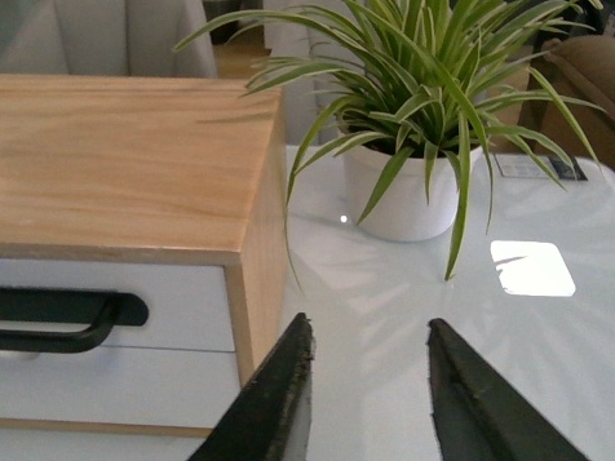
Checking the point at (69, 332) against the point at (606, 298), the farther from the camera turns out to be the point at (606, 298).
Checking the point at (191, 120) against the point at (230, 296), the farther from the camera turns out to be the point at (191, 120).
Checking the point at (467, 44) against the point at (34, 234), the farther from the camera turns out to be the point at (467, 44).
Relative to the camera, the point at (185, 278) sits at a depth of 31.8cm.
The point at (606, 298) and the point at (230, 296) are 46.6cm apart.
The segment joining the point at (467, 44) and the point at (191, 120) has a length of 29.6cm.
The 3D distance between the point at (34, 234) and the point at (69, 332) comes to 6.4cm.
